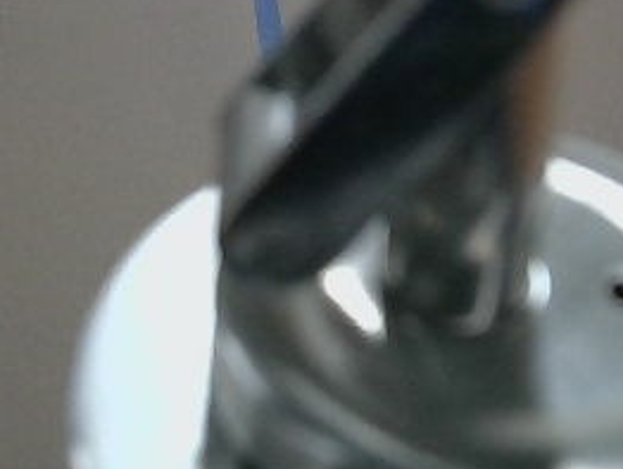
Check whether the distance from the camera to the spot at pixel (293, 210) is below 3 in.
No
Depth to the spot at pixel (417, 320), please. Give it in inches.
6.5
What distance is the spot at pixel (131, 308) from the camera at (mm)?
196
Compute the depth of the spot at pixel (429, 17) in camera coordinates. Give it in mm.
119
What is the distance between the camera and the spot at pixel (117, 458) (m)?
0.176
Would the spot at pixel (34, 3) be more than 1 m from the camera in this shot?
No
